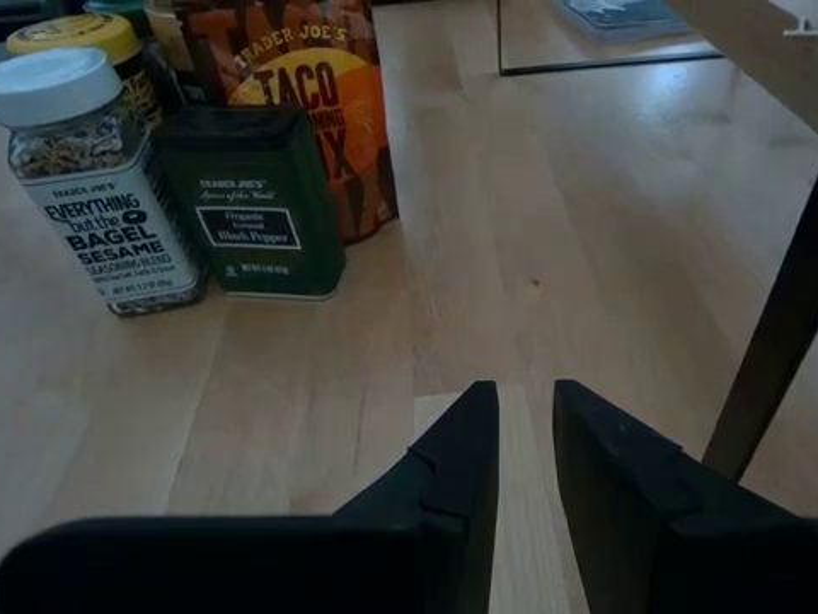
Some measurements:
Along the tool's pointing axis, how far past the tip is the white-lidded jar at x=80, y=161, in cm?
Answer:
11.8cm
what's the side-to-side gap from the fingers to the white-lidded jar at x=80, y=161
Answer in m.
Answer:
left by 0.159m
